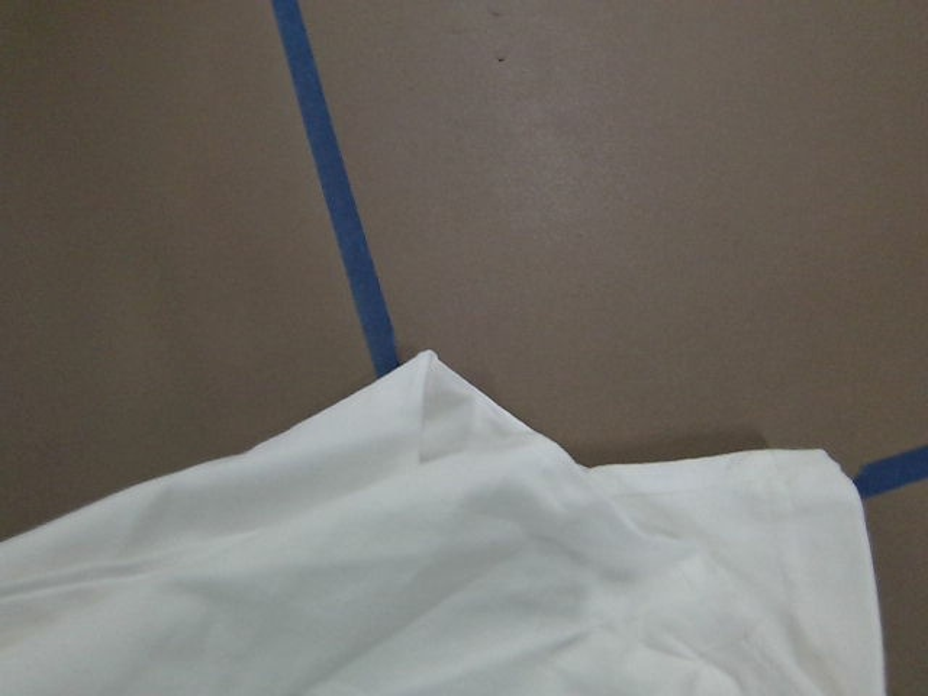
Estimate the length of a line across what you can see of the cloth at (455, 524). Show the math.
Physical size ≈ 24.9 cm
Opposite edges: (48, 524), (863, 524)
Size in the image = 863 − 48 = 815 px
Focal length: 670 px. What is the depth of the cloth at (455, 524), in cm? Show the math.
Distance = focal length × physical size / size in the image = 670 × 24.9 / 815 = 20.5 cm
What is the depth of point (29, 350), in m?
0.226
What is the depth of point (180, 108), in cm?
25.2
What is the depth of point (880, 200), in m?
0.243
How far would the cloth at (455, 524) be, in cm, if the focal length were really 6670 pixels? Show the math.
Distance = focal length × physical size / size in the image = 6670 × 24.9 / 815 = 203.8 cm
